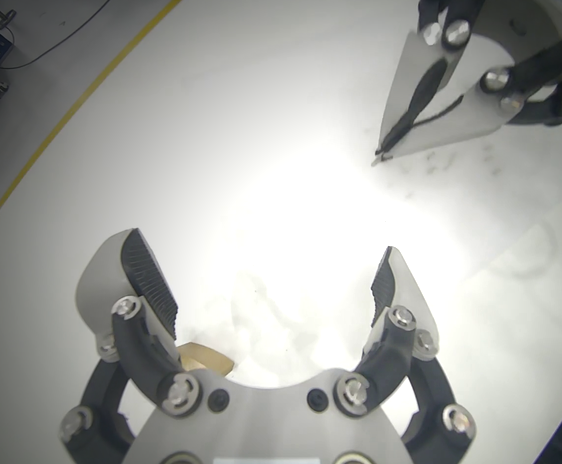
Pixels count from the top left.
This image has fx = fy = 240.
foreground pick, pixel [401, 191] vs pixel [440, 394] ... pixel [440, 394]
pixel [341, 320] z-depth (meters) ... 0.18
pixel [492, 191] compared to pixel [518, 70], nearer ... pixel [518, 70]
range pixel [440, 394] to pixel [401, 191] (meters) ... 0.16
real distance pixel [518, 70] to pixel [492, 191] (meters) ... 0.13
